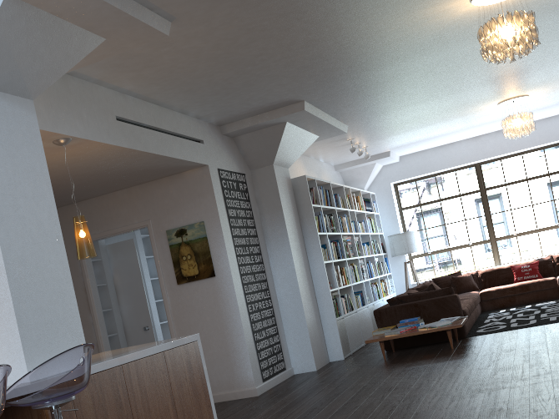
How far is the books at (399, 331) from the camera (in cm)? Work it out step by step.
Edges: (385, 333), (417, 326)
Real span: about 38.6 cm
Span in pixels = sqrt((417 - 385)^2 + (333 - 326)^2) = 33 px
Focal length: about 740 px
Distance from the camera = focal length * real span / span in pixels = 740 * 38.6 / 33 = 865.6 cm
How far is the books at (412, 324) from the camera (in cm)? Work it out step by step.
Edges: (396, 325), (424, 324)
Real span: about 34.3 cm
Span in pixels = sqrt((424 - 396)^2 + (325 - 324)^2) = 28 px
Distance from the camera = focal length * real span / span in pixels = 740 * 34.3 / 28 = 906.5 cm
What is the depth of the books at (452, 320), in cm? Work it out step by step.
Edges: (442, 322), (464, 316)
Real span: about 27.8 cm
Span in pixels = sqrt((464 - 442)^2 + (322 - 316)^2) = 23 px
Distance from the camera = focal length * real span / span in pixels = 740 * 27.8 / 23 = 894.4 cm
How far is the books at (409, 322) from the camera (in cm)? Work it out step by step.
Edges: (397, 325), (424, 321)
Real span: about 33.4 cm
Span in pixels = sqrt((424 - 397)^2 + (325 - 321)^2) = 27 px
Distance from the camera = focal length * real span / span in pixels = 740 * 33.4 / 27 = 915.4 cm
